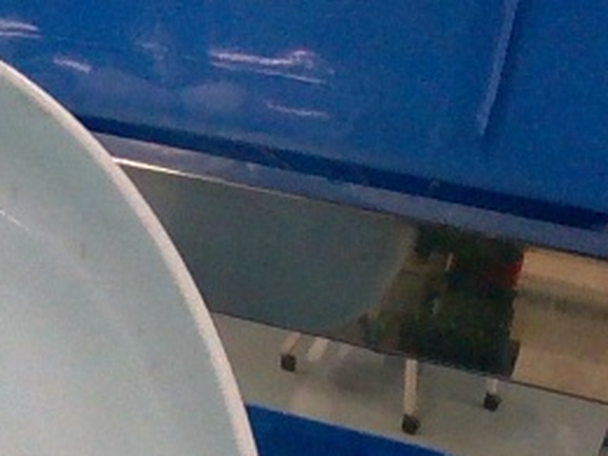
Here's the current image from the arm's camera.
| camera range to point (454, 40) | 0.302 m |
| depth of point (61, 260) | 0.116 m |
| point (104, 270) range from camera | 0.111 m |
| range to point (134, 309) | 0.106 m |
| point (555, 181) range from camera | 0.299 m |
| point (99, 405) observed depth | 0.111 m |
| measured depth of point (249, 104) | 0.313 m |
